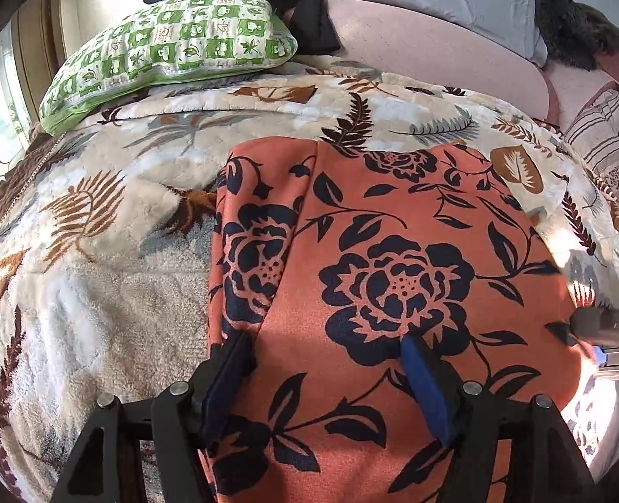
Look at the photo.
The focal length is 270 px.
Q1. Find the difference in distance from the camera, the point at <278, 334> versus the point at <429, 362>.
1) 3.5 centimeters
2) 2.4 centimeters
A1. 2) 2.4 centimeters

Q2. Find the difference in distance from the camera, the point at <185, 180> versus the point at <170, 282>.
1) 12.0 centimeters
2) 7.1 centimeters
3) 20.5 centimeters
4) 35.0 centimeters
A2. 2) 7.1 centimeters

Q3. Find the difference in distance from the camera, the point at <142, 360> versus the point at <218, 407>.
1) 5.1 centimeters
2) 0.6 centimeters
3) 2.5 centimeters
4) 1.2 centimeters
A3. 1) 5.1 centimeters

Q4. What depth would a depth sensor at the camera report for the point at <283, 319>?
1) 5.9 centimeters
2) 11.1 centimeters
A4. 2) 11.1 centimeters

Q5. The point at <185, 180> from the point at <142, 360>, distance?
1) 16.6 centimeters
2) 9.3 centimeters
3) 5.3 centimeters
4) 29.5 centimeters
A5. 1) 16.6 centimeters

